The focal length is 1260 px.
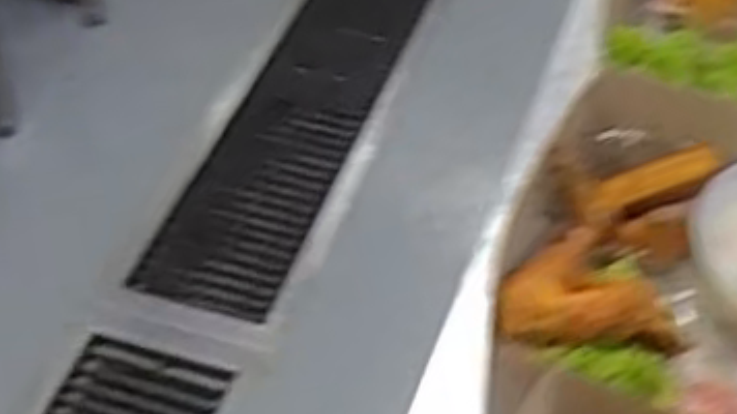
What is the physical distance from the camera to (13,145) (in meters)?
2.090

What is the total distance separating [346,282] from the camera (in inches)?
69.54

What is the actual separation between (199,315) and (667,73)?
115.7 centimetres

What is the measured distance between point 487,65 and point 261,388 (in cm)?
59.6

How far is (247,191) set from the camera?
1.934 meters

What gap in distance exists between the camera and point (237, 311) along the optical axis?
182.2 centimetres

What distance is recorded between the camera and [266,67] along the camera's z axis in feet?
7.153

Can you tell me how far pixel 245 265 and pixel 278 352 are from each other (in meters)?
0.166

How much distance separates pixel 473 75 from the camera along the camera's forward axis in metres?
1.913

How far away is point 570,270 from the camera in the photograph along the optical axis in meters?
0.609

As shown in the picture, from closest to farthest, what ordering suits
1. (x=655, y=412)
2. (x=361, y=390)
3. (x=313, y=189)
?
(x=655, y=412)
(x=361, y=390)
(x=313, y=189)

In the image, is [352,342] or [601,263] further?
[352,342]

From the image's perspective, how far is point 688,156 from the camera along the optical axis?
668 mm

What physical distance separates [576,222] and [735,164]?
0.296ft

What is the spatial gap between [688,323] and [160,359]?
4.001 feet

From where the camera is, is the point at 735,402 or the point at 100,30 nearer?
the point at 735,402

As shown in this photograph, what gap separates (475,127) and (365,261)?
256 millimetres

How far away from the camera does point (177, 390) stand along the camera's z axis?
1.736 metres

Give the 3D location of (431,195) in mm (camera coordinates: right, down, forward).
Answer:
(88, -16, 1743)

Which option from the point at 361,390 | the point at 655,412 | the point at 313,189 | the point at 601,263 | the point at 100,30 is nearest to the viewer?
the point at 655,412

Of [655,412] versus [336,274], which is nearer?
[655,412]

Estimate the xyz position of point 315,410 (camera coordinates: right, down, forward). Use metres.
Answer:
(-0.069, 0.268, 1.675)

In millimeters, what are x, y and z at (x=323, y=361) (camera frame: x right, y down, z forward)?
(-59, 206, 1699)
